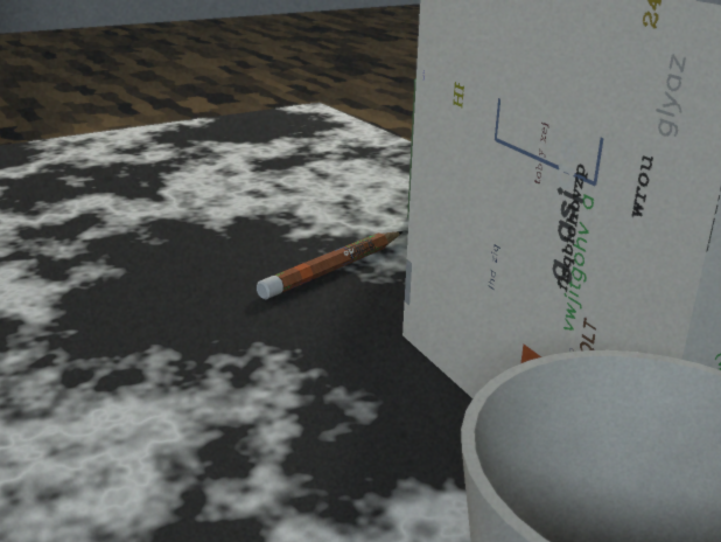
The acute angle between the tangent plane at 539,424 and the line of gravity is 9 deg.
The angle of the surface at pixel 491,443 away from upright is 9 deg.
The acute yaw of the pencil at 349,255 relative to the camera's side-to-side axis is 47 deg.
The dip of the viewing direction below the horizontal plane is 25 deg.
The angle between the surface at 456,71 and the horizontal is 90 deg.
